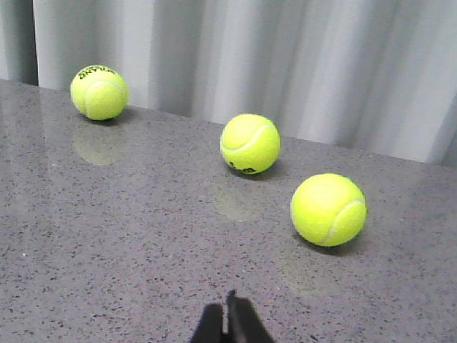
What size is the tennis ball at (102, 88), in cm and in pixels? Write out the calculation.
Actual span ~ 6.6 cm
Endpoints: (80, 111), (118, 73)
Apparent span = sqrt((118 - 80)**2 + (111 - 73)**2) = 54 px
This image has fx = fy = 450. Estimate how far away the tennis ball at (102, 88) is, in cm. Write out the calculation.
Depth = focal length * actual span / apparent span = 450 * 6.6 / 54 = 55.0 cm
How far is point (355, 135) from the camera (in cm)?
65.4
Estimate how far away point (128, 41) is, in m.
0.608
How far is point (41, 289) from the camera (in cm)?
33.1
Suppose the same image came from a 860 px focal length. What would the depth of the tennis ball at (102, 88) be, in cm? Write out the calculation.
Depth = focal length * actual span / apparent span = 860 * 6.6 / 54 = 105.1 cm
